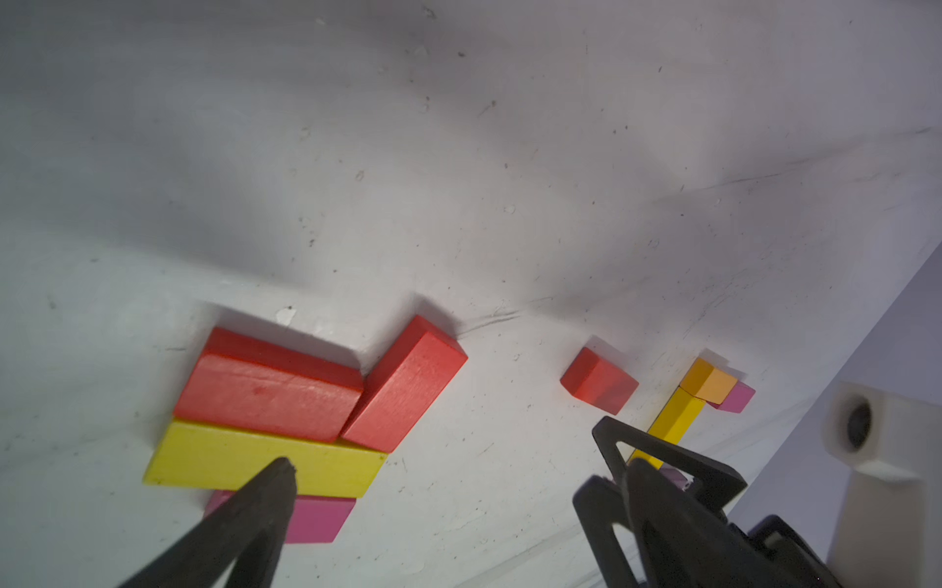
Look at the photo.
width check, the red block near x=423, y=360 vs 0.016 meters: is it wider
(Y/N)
Y.
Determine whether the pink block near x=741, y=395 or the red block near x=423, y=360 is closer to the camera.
The red block.
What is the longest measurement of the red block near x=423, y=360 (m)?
Approximately 0.063 meters.
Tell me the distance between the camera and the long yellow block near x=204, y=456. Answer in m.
Approximately 0.126 meters.
